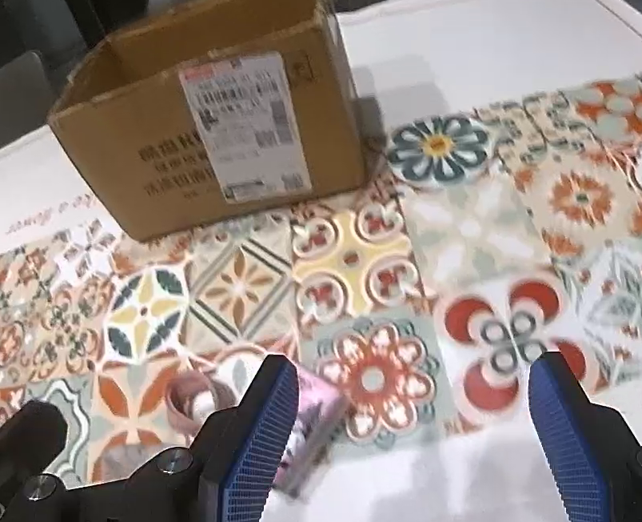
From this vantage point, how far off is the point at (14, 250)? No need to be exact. around 20 inches
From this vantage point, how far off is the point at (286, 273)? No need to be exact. around 15 inches
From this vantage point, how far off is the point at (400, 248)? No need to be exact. around 14 inches
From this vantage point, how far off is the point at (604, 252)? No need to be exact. around 12 inches
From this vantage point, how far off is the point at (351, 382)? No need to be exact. around 12 inches
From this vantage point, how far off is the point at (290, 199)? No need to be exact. around 16 inches
